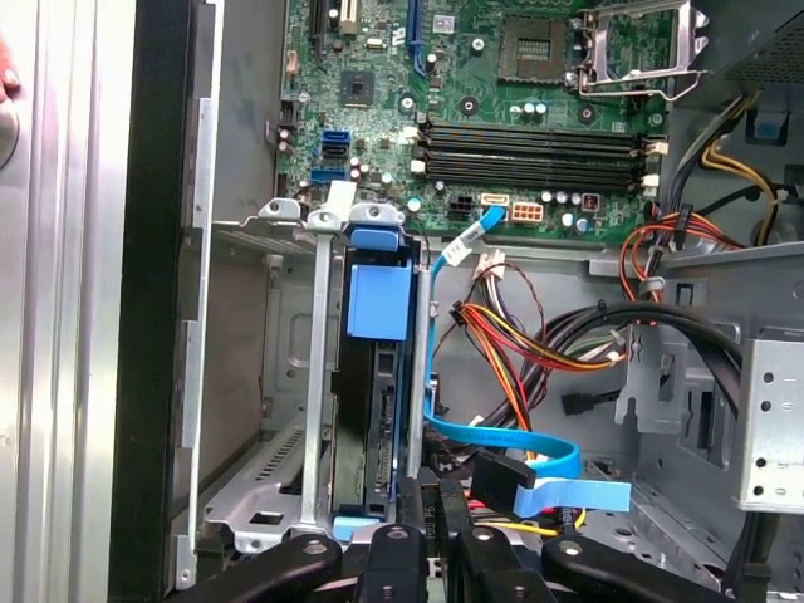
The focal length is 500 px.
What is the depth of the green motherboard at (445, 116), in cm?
31.6
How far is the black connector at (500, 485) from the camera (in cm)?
13.9
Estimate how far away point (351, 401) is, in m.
0.184
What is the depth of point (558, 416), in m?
0.334
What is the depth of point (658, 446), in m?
0.297
